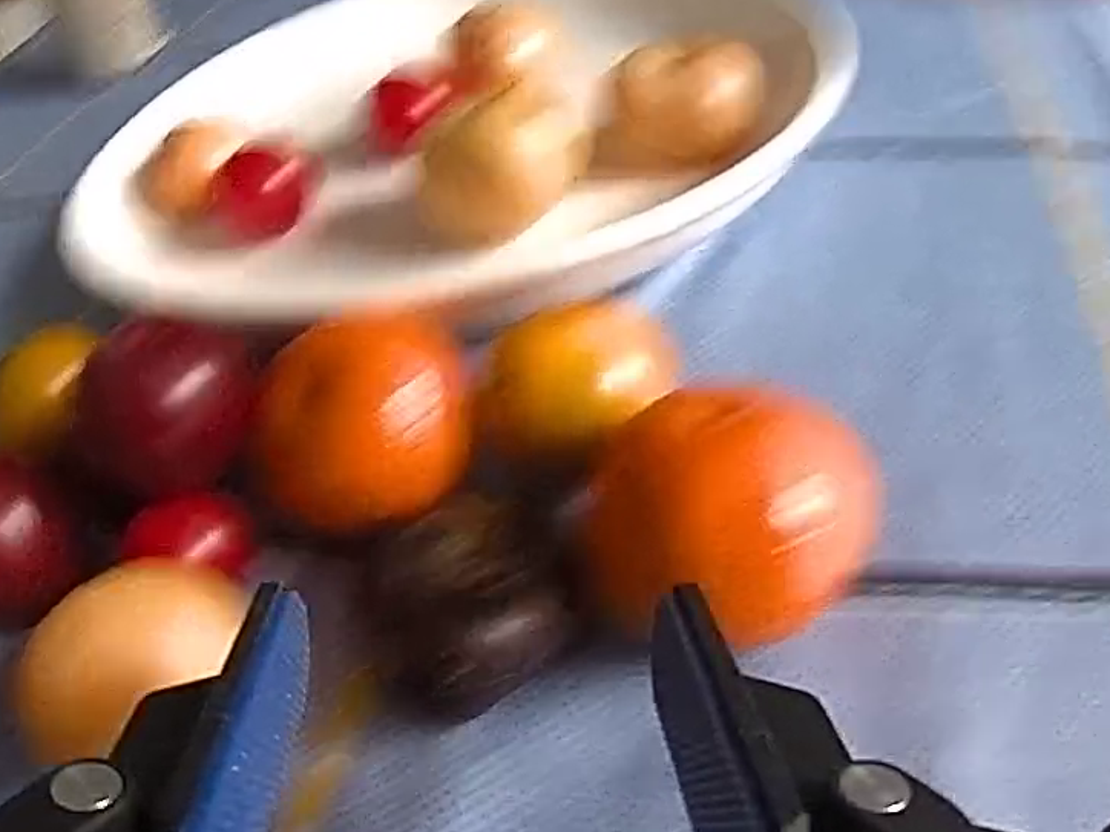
The large orange seen at (739,491) appears at a camera distance of 140 mm.
The real width of the cherry tomato seen at (262,186) is roughly 33 mm.
From the camera's viewpoint, the farther of the plate seen at (305,75) and the cherry tomato seen at (262,186) is the plate.
